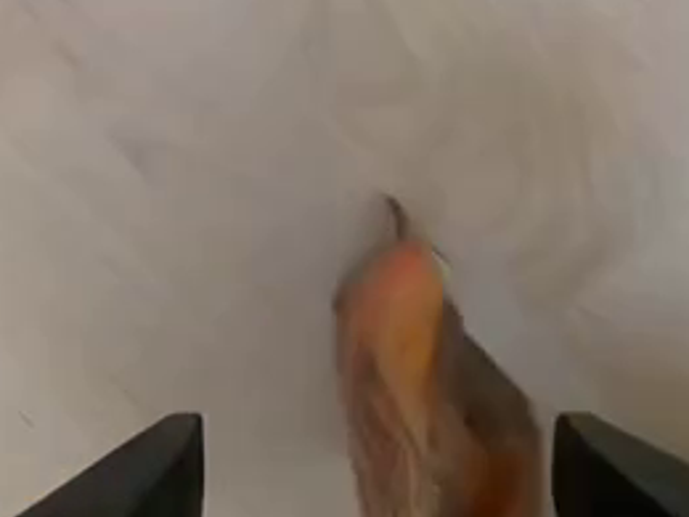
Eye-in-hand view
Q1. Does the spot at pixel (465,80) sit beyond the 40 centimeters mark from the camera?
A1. Nope

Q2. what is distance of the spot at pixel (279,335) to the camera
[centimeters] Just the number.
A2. 21.1

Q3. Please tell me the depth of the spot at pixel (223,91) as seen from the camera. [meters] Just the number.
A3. 0.193

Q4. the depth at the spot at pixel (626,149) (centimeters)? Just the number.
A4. 19.1

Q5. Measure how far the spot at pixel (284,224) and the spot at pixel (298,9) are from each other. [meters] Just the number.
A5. 0.048

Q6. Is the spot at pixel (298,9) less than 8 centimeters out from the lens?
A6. Nope

